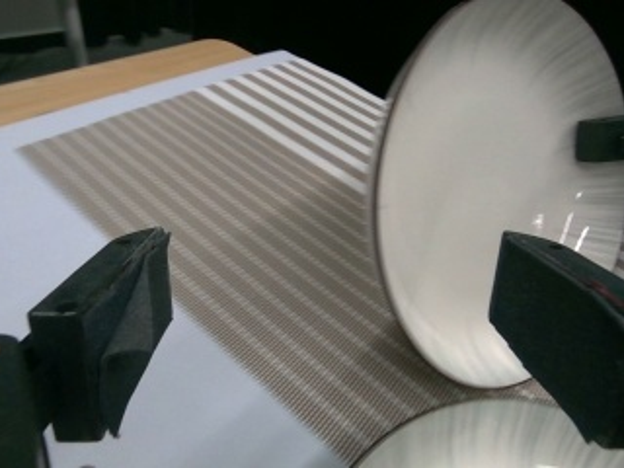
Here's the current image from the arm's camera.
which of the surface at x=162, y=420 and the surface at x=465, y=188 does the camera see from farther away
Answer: surface at x=465, y=188
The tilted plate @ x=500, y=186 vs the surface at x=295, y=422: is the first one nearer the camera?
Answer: No.
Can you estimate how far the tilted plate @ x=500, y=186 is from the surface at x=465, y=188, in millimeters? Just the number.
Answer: 27
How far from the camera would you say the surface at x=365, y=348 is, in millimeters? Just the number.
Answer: 214
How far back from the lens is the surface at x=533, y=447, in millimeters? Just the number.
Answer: 168
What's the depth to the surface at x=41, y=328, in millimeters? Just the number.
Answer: 62
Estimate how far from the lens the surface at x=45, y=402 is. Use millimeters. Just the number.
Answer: 64
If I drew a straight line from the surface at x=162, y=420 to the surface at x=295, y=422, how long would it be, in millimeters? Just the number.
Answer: 55
